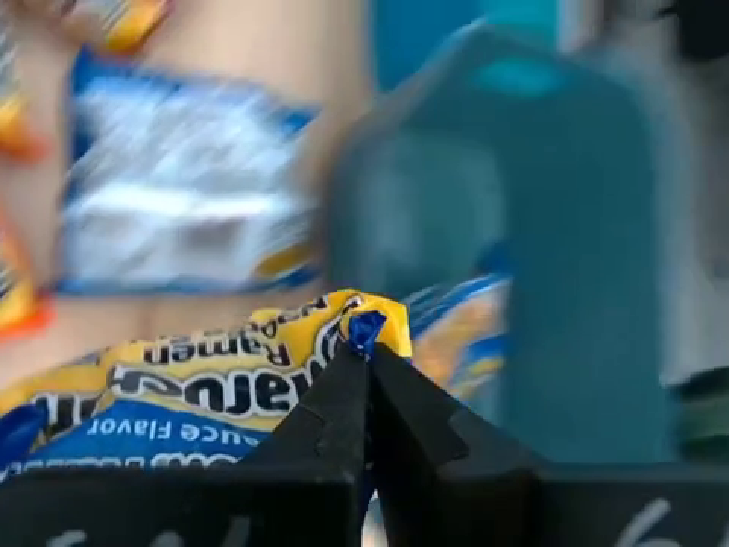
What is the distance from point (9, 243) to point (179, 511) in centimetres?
21.3

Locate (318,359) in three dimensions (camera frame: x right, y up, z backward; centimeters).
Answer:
(-1.1, -2.0, -11.5)

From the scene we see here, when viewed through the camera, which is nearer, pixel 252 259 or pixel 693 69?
pixel 252 259

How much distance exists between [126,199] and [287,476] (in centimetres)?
21.0

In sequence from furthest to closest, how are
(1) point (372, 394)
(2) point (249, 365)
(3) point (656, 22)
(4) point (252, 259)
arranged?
(3) point (656, 22) → (4) point (252, 259) → (2) point (249, 365) → (1) point (372, 394)

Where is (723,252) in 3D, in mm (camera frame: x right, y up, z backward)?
(1538, 88, -2234)

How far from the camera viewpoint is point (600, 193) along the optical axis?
316 mm

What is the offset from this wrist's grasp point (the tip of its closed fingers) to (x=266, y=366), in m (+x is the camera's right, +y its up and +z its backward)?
(-0.025, -0.003, -0.006)

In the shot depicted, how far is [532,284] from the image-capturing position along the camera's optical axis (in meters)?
0.352

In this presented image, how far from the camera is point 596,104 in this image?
0.295 m

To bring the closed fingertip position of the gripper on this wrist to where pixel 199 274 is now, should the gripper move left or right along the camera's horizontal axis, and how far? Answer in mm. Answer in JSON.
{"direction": "left", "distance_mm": 82}

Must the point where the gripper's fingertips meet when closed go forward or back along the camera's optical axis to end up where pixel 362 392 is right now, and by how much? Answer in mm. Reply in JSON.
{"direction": "back", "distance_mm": 30}

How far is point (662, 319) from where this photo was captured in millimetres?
293

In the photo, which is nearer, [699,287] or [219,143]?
[219,143]

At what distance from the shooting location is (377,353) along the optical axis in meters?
0.099

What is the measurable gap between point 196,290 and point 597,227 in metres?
0.244

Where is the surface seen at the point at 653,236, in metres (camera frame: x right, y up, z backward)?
(0.165, 0.021, -0.295)

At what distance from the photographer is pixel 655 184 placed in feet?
0.965

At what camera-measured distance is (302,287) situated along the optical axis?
11.35 inches

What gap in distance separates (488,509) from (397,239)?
0.301 meters

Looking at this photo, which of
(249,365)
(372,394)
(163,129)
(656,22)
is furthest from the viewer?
(656,22)

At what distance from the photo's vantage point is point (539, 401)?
1.086 feet

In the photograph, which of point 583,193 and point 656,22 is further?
point 656,22

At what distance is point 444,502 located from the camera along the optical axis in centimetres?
5.9

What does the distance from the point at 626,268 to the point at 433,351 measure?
0.443ft

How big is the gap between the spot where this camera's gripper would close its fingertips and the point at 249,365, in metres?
0.029

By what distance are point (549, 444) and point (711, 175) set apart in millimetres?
2383
